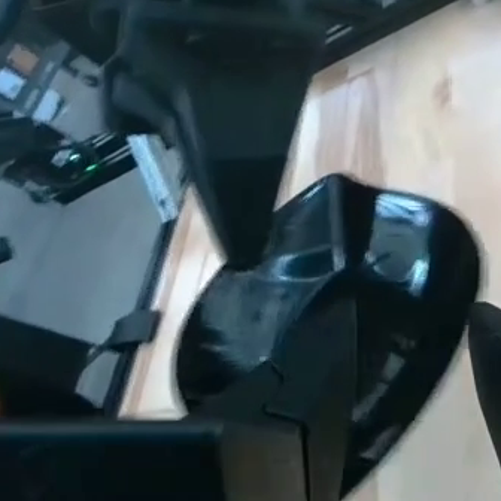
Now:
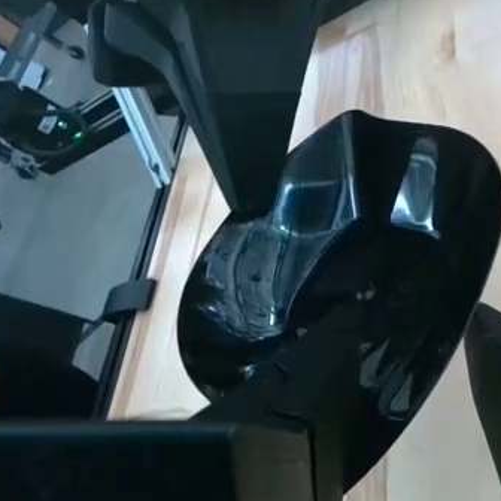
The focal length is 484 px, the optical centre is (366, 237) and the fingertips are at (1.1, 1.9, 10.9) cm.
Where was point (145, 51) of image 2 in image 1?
[149, 113]
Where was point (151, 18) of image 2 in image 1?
[154, 90]
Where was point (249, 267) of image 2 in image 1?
[248, 311]
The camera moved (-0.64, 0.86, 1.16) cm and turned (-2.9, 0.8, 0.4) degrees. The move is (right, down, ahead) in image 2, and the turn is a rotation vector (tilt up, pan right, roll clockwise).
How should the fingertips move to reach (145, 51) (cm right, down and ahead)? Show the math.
Same point in image 1: (149, 113)
Lens distortion: small
With the camera's turn undone = (149, 113) rotated by (2.9, -0.8, -0.4) degrees = (137, 87)
Parallax in y = 87 - 51 = 36 px
Pixels from centre = 87 - 237 = -150 px
Depth = (focal length · move down - pixels from centre · move ahead) / parallax = (484 · 0.86 - (-150) · 1.16) / 36 = (416.24 - (-174)) / 36 = 590.24 / 36 = 16.4 cm
Right of the camera = (x - centre x) · depth / focal length = (145 - 366) · 16.4 / 484 = -7.5 cm
Down from the camera = (y - centre y) · depth / focal length = (51 - 237) · 16.4 / 484 = -6.3 cm
Offset = (right, down, depth) - fingertips = (-7.5, -6.3, 16.4) - (1.1, 1.9, 10.9) = (-8.6, -8.2, 5.5) cm
If I closed now, would that point be between the fingertips? no
